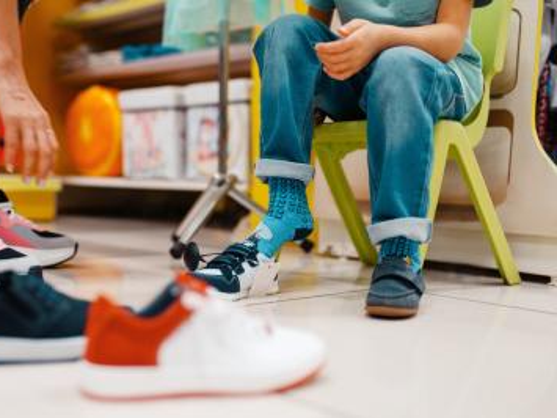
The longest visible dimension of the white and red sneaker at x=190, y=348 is 21 centimeters.
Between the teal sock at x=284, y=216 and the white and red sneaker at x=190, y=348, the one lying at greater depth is the teal sock.
